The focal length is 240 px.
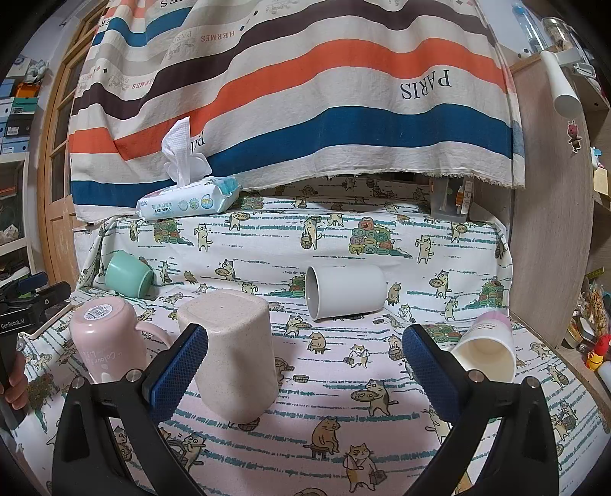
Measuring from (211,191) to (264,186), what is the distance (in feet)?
0.387

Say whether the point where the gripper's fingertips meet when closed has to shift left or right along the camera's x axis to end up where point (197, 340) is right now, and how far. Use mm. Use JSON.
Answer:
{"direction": "left", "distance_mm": 51}

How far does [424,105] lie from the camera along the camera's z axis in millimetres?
313

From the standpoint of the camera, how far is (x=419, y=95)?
1.031 feet

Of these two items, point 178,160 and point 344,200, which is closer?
point 178,160

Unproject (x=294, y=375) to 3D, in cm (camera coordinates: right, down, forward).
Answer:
(-1.2, 13.0, 23.5)

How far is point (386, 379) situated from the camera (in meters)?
0.220

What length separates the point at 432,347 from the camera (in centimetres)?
8.2

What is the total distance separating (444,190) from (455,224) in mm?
64

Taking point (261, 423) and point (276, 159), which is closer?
point (261, 423)

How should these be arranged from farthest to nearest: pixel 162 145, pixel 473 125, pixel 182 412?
pixel 162 145 → pixel 473 125 → pixel 182 412

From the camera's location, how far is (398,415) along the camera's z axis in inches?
6.63

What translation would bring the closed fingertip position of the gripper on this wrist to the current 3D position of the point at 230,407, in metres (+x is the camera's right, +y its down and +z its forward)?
(-0.063, 0.088, 0.030)

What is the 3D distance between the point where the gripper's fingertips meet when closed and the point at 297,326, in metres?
0.214

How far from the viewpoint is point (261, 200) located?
49.0 cm

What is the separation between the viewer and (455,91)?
0.242 m

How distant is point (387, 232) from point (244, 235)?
243 millimetres

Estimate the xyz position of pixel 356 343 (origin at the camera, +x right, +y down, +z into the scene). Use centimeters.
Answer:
(6.7, 11.3, 29.1)

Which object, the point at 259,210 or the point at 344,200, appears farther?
the point at 344,200

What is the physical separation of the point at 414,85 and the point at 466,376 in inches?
18.29

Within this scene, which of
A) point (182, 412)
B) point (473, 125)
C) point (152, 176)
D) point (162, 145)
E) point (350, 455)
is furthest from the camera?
point (152, 176)

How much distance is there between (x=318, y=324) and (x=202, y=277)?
0.244 meters

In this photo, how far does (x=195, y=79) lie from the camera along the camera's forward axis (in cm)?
36.8

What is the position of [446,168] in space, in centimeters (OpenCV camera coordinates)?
(21.7, -13.8, 29.6)

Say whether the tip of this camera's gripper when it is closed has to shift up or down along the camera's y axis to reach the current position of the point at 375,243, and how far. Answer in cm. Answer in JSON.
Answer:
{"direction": "up", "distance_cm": 6.0}

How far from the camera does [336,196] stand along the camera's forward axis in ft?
1.692

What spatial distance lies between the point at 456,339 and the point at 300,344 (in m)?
0.228
